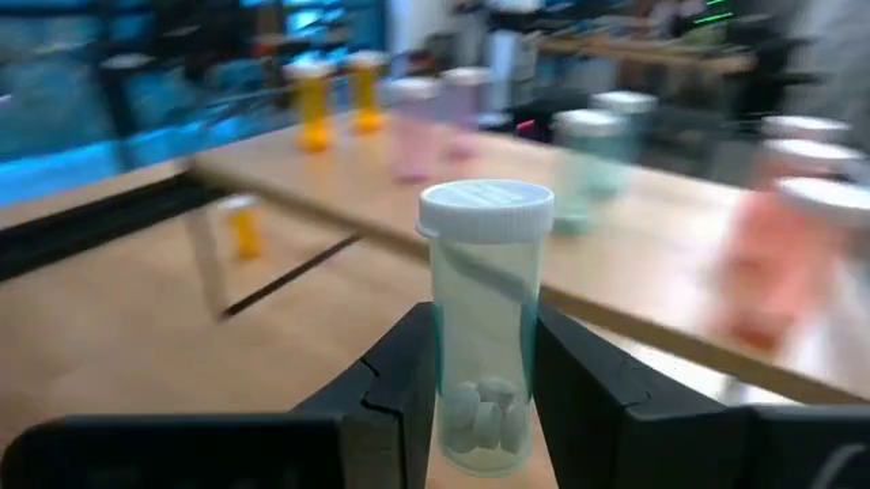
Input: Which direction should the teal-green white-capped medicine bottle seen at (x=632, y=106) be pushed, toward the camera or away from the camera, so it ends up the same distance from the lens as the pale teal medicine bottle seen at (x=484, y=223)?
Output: toward the camera
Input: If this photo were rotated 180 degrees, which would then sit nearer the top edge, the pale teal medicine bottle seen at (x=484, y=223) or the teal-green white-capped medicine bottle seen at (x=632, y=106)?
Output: the pale teal medicine bottle
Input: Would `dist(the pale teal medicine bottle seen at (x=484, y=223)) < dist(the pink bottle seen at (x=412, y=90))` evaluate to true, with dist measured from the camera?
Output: yes
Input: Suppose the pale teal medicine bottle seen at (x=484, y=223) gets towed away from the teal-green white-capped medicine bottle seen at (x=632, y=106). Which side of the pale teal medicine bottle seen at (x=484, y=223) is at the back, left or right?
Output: right
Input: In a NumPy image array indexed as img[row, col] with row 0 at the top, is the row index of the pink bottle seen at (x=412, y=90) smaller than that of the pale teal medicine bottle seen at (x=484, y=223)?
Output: yes
